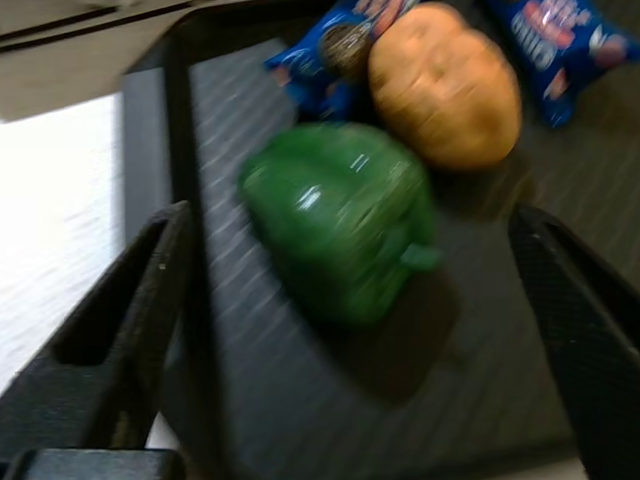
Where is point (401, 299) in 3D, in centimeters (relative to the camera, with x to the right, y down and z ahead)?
(4.1, 2.9, 25.1)

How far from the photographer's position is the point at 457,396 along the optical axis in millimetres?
231

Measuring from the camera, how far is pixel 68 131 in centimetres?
32.8

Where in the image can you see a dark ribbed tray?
(626, 260)

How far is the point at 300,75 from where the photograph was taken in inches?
10.13

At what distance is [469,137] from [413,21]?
0.06 metres

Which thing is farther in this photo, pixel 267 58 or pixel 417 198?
pixel 267 58

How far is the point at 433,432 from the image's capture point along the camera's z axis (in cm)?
22.4

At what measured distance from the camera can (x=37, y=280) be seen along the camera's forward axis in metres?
0.28

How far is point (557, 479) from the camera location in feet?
0.71

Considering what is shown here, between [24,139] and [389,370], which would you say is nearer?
[389,370]

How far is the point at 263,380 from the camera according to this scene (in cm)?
23.8

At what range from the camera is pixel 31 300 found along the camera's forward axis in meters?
0.27

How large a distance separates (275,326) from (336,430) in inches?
2.25

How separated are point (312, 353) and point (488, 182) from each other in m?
0.13

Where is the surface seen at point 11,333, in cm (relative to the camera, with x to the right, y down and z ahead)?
(-16.5, 5.0, 26.6)

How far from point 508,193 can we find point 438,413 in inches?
4.85

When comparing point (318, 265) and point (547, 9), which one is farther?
point (547, 9)
